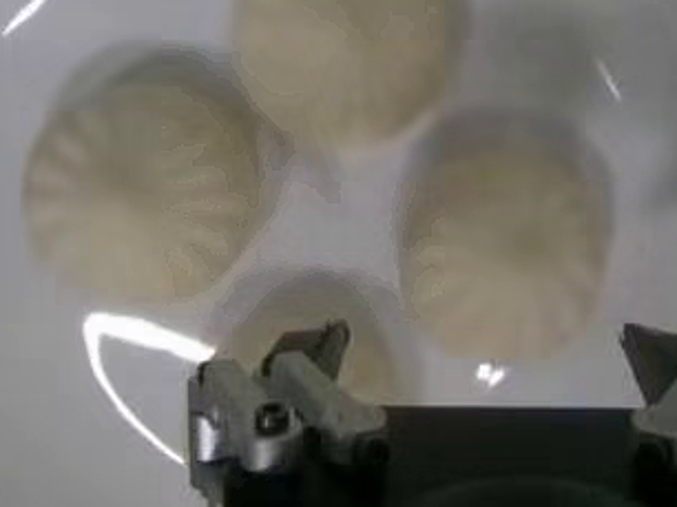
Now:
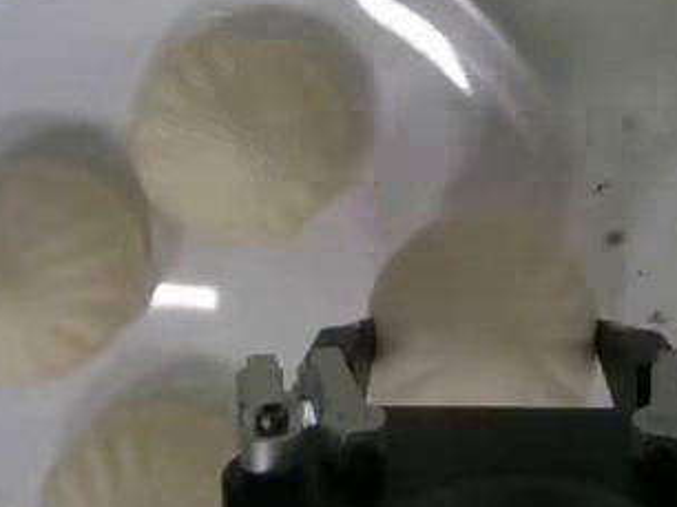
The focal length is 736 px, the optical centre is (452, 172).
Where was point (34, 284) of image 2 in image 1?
[161, 196]
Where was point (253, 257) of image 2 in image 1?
[359, 167]
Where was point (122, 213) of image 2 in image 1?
[231, 128]
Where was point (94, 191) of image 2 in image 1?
[202, 107]
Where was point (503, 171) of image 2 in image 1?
[601, 55]
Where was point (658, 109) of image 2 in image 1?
out of view
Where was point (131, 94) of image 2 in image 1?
[222, 13]
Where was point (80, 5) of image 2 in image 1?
out of view
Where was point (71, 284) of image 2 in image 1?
[196, 195]
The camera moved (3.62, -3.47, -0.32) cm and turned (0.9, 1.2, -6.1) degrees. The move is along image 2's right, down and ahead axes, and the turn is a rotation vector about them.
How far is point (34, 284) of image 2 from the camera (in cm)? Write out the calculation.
Same point in image 1: (161, 196)
Lens distortion: small
With the camera's turn undone = (161, 196) rotated by (-0.9, -1.2, 6.1) degrees = (141, 176)
Parallax in y = 176 − 284 = -108 px
Pixels from centre = 176 − 172 = 4 px
Depth = (focal length × move down − pixels from centre × move ahead) / parallax = (736 × (-3.47) − 4 × (-0.32)) / (-108) = (-2553.92 − (-1.28)) / (-108) = -2552.64 / (-108) = 23.6 cm
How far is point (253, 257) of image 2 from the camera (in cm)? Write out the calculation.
Same point in image 1: (359, 167)
Lens distortion: small
With the camera's turn undone = (359, 167) rotated by (-0.9, -1.2, 6.1) degrees = (344, 168)
Parallax in x = 344 − 253 = 91 px
Pixels from centre = 344 − 452 = -108 px
Depth = (focal length × move right − pixels from centre × move ahead) / parallax = (736 × 3.62 − (-108) × (-0.32)) / 91 = (2664.32 − 34.56) / 91 = 2629.76 / 91 = 28.9 cm
